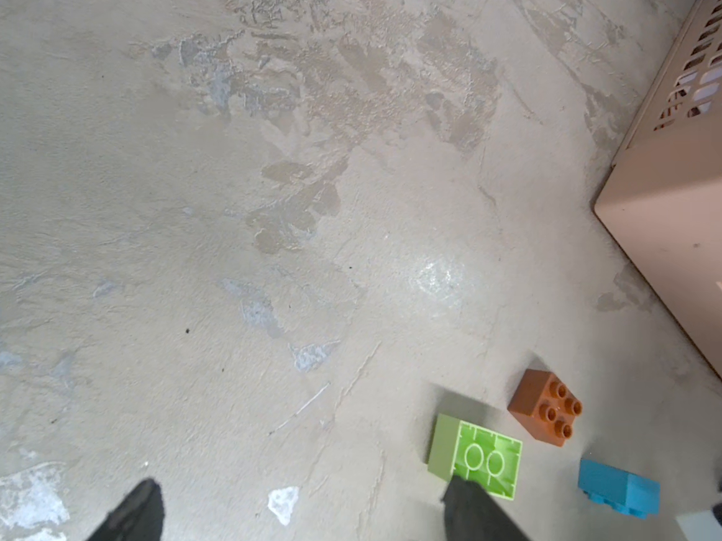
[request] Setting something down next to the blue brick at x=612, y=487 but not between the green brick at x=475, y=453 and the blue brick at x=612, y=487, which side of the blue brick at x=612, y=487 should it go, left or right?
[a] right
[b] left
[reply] a
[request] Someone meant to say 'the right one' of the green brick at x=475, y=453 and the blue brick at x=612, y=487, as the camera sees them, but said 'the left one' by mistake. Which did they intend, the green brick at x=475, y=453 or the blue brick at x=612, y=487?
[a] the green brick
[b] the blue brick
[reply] b
